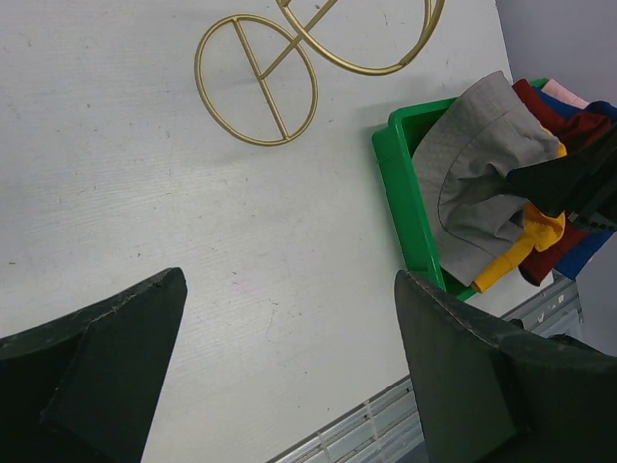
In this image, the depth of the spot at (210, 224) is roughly 15.4 inches.
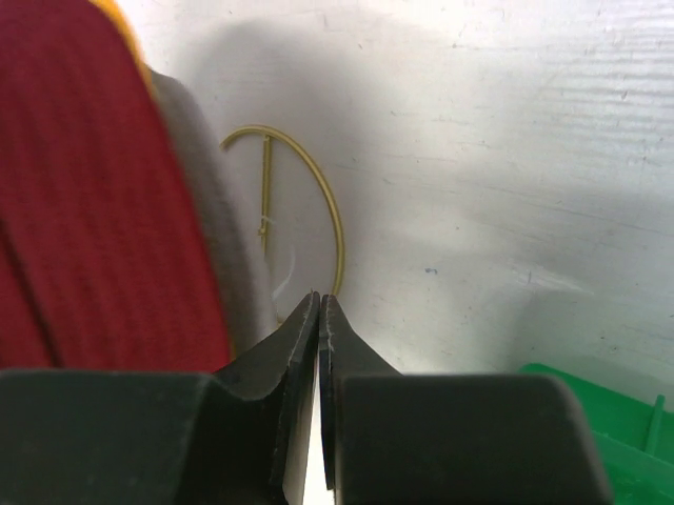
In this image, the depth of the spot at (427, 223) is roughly 8.0 inches.
